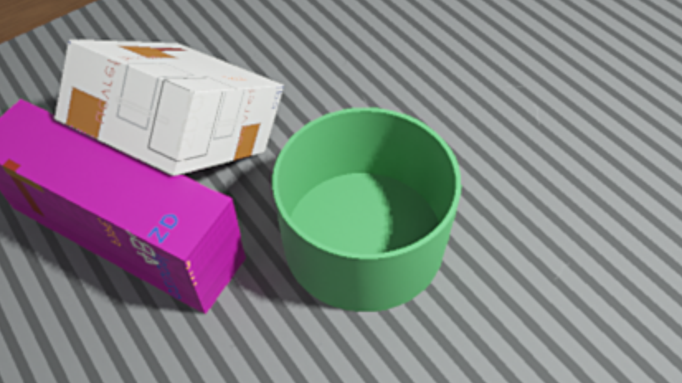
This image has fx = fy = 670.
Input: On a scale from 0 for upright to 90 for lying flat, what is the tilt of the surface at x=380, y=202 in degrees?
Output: Approximately 90 degrees
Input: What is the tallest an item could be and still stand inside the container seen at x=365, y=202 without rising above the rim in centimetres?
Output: Approximately 4.9 centimeters
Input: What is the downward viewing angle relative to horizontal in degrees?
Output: Approximately 55 degrees
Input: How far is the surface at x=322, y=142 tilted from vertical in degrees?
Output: Approximately 1 degree
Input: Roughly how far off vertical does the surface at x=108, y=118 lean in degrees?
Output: Approximately 40 degrees
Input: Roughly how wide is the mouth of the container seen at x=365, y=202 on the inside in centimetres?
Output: Approximately 8.1 centimeters
